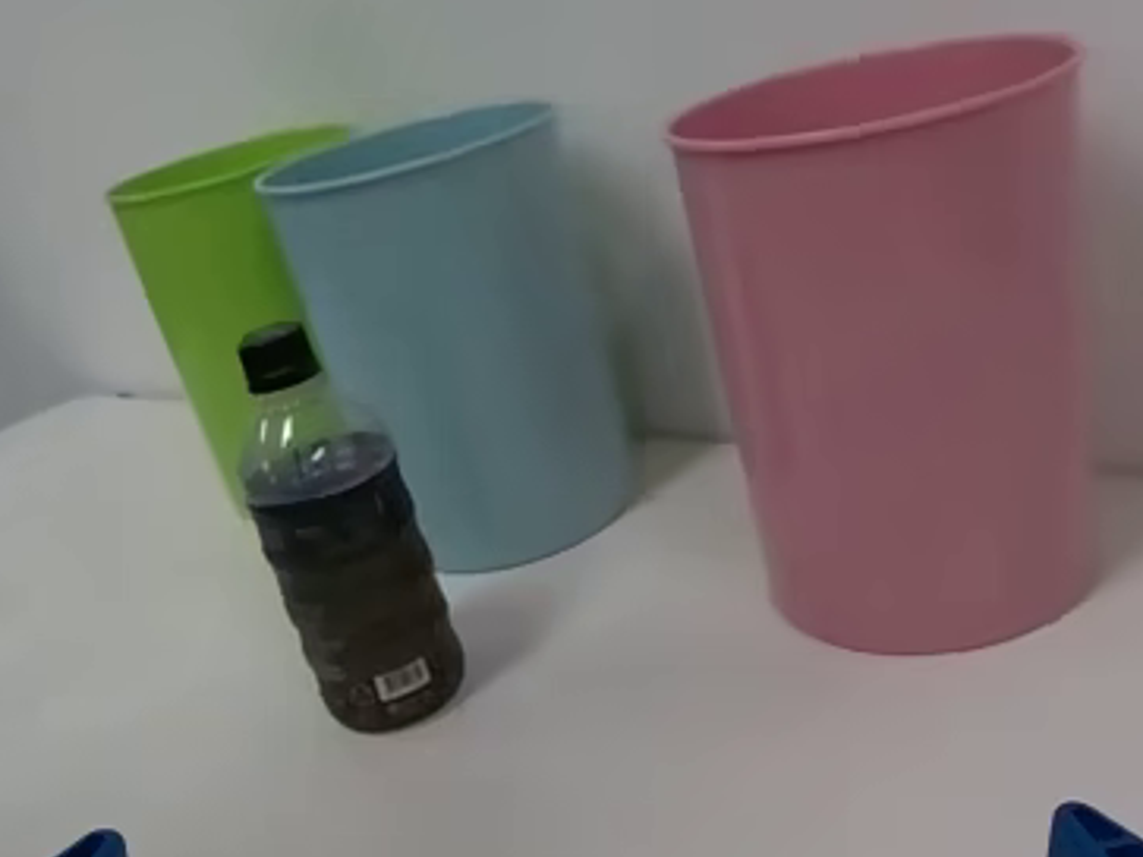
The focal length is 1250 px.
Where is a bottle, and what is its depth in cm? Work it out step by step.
Location: (351, 556)
Endpoints: (268, 332), (408, 726)
Size in the image = sqrt((408 - 268)^2 + (726 - 332)^2) = 418 px
True size ≈ 18.4 cm
Depth = focal length * true size / size in the image = 1250 * 18.4 / 418 = 55.0 cm
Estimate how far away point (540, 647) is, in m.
0.595
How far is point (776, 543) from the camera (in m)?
0.540
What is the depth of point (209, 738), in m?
0.589
